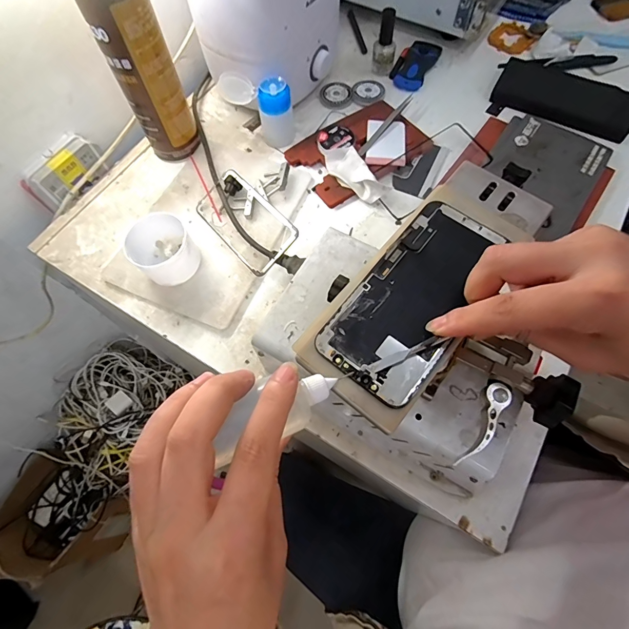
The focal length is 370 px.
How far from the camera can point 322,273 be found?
0.332 m

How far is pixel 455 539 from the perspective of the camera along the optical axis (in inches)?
14.04

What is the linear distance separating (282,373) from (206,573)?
0.298 feet

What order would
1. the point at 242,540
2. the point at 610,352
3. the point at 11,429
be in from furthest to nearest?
1. the point at 11,429
2. the point at 610,352
3. the point at 242,540

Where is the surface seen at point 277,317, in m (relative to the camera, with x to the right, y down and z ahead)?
(-0.031, 0.003, 0.315)

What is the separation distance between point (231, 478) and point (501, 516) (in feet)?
0.908

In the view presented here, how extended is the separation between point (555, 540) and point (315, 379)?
0.234m

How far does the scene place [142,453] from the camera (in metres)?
0.164

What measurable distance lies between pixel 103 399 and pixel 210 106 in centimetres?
64.4

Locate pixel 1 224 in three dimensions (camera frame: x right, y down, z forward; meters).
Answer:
(-0.372, -0.106, 0.443)

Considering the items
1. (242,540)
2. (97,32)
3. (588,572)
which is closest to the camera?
(242,540)

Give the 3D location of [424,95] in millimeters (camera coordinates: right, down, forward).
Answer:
(156, -311, 529)

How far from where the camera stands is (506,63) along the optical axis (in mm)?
540

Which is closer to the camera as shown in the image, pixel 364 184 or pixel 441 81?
pixel 364 184

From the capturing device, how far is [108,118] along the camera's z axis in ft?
1.584

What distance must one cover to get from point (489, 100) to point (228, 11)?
14.11 inches

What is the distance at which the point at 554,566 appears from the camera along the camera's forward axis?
0.859 feet

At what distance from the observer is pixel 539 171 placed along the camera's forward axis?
457 millimetres

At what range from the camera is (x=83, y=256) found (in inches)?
17.47

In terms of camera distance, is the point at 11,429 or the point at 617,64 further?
the point at 11,429

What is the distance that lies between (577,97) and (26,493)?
1.302 metres

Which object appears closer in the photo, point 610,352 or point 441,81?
point 610,352

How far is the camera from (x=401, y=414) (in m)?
0.217
